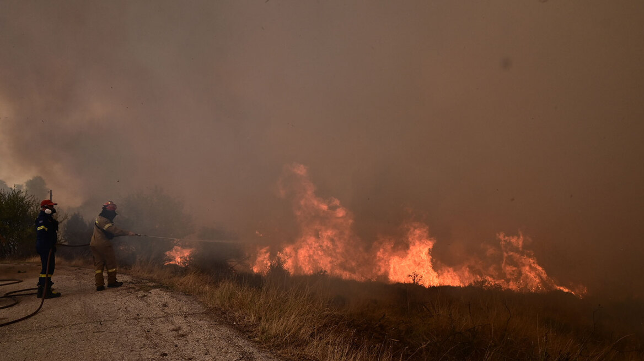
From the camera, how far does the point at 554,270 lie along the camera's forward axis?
19.6 m

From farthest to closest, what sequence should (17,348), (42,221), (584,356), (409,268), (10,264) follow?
1. (409,268)
2. (10,264)
3. (42,221)
4. (584,356)
5. (17,348)

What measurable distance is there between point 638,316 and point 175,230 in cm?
2843

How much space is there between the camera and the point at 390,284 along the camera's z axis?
1561cm

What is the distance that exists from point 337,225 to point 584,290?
1882cm

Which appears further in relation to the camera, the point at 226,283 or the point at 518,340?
the point at 226,283

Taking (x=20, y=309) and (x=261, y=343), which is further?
(x=20, y=309)

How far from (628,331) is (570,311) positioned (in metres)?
2.03

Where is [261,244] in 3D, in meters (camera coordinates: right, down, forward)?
(-4.43, 4.67, 18.44)

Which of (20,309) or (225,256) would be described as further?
(225,256)

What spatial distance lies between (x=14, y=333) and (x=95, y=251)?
361 centimetres

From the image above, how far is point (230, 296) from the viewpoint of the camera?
659 centimetres

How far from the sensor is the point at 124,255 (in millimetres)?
14922

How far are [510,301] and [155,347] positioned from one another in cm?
1475

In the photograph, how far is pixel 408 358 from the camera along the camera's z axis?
4.99 metres

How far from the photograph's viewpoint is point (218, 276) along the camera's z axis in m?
12.8

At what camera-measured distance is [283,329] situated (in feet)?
16.1

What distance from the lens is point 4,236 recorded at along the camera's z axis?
1551 centimetres

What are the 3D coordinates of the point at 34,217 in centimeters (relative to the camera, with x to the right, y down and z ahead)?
(-1917, 244, 1677)

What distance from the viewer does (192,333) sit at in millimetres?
4723

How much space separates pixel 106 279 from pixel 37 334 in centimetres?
524

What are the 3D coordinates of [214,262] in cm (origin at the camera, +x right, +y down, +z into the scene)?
(-611, 470, 1433)

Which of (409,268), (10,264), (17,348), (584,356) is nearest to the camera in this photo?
(17,348)
